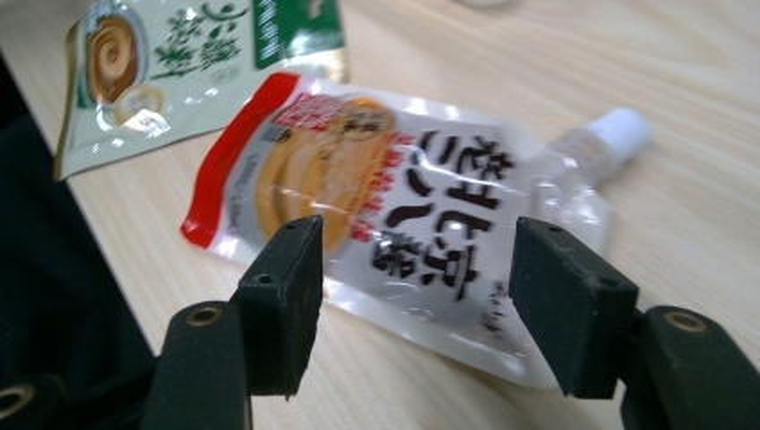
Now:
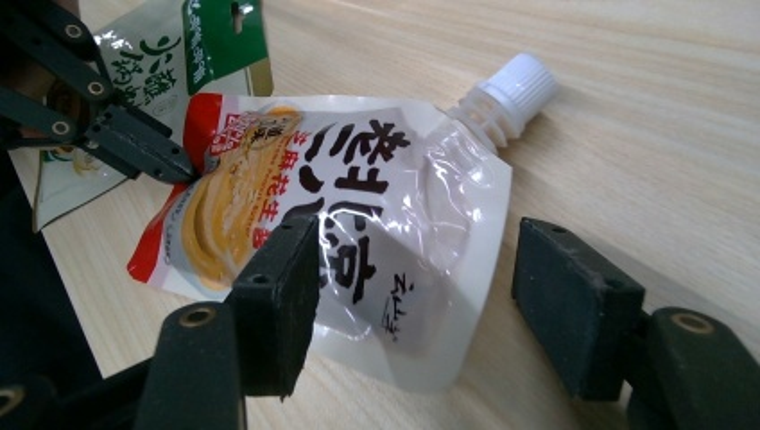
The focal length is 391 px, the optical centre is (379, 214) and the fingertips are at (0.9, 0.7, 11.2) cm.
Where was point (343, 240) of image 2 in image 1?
[453, 246]
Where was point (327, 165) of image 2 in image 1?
[436, 173]
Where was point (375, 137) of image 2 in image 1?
[484, 154]
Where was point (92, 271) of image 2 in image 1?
[133, 229]
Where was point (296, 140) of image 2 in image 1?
[399, 141]
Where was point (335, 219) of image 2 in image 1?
[445, 225]
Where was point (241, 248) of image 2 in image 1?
[333, 235]
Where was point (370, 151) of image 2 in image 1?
[480, 167]
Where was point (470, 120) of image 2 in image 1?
[576, 158]
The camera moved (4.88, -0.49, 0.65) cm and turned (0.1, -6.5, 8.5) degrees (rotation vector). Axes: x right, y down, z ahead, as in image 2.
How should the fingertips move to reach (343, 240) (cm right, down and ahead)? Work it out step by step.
In image 1: (453, 246)
Lens distortion: small
With the camera's turn undone = (453, 246) rotated by (-0.1, 6.5, -8.5) degrees = (504, 233)
Disparity in x = 504 - 343 = 161 px
Pixels from centre = 504 - 379 = 125 px
Depth = (focal length * move right - pixels from centre * move ahead) / disparity = (391 * 4.88 - 125 * 0.65) / 161 = (1908.08 - 81.25) / 161 = 1826.83 / 161 = 11.3 cm
Right of the camera = (x - centre x) * depth / focal length = (343 - 379) * 11.3 / 391 = -1.0 cm
Down from the camera = (y - centre y) * depth / focal length = (240 - 214) * 11.3 / 391 = 0.8 cm
From the fingertips = (right, down, depth) - fingertips = (-1.0, 0.8, 11.3) - (0.9, 0.7, 11.2) = (-1.9, 0.1, 0.1) cm
Between the fingers? yes
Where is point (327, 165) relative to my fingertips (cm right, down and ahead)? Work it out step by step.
In image 1: (436, 173)
Lens distortion: small
With the camera's turn undone = (436, 173) rotated by (-0.1, 6.5, -8.5) degrees = (475, 161)
Disparity in x = 475 - 327 = 148 px
Pixels from centre = 475 - 379 = 96 px
Depth = (focal length * move right - pixels from centre * move ahead) / disparity = (391 * 4.88 - 96 * 0.65) / 148 = (1908.08 - 62.4) / 148 = 1845.68 / 148 = 12.5 cm
Right of the camera = (x - centre x) * depth / focal length = (327 - 379) * 12.5 / 391 = -1.7 cm
Down from the camera = (y - centre y) * depth / focal length = (165 - 214) * 12.5 / 391 = -1.6 cm
From the fingertips = (right, down, depth) - fingertips = (-1.7, -1.6, 12.5) - (0.9, 0.7, 11.2) = (-2.6, -2.3, 1.3) cm
Between the fingers? no
